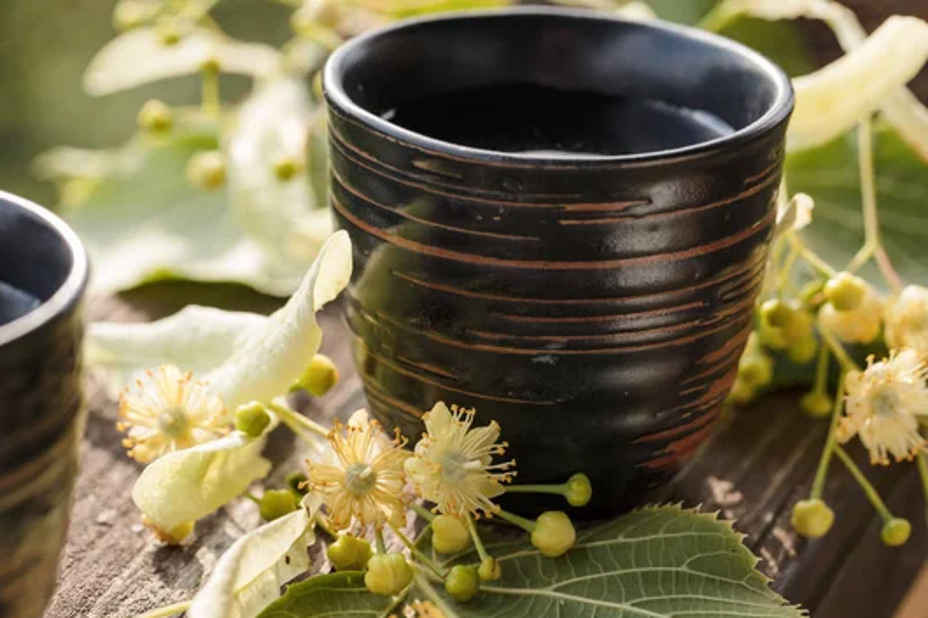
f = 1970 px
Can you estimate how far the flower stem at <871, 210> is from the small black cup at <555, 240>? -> ~0.106 m
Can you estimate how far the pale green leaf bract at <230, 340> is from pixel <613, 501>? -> ~0.072 m
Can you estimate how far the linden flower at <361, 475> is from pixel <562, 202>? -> ~0.051 m
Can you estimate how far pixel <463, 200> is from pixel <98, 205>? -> ~0.175 m
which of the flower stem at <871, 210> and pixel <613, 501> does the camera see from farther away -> I'd go with the flower stem at <871, 210>.
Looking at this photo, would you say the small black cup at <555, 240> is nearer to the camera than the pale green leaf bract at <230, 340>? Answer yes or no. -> yes
